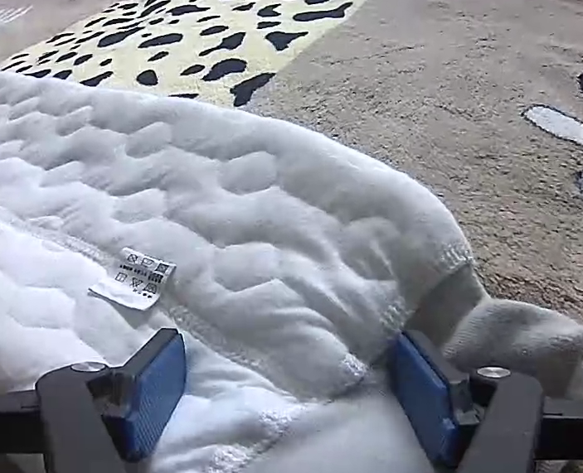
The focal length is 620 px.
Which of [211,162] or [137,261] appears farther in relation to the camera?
[211,162]

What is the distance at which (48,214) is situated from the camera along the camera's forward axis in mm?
193

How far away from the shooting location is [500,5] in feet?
1.269

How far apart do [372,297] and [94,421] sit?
0.076 meters

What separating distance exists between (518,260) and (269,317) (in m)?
0.091

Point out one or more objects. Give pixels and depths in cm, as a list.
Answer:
- white quilted garment [150, 205]: 18.4 cm
- wide bed [507, 72]: 29.7 cm
- small care label [133, 279]: 16.1 cm

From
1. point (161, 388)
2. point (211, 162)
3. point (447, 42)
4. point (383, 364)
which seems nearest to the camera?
point (161, 388)

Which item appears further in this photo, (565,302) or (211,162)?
(211,162)

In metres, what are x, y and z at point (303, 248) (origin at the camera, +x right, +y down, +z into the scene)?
(0.003, 0.003, 0.153)

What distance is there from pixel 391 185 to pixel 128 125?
111 millimetres

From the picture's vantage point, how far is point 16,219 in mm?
191

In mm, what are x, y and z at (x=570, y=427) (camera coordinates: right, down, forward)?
(43, 30, 85)

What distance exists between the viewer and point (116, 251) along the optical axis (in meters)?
0.172

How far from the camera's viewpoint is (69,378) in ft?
0.301

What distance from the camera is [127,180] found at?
19.7 cm

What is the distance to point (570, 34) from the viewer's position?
329 millimetres

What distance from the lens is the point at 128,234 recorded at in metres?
0.176

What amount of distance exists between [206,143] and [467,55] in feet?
0.631
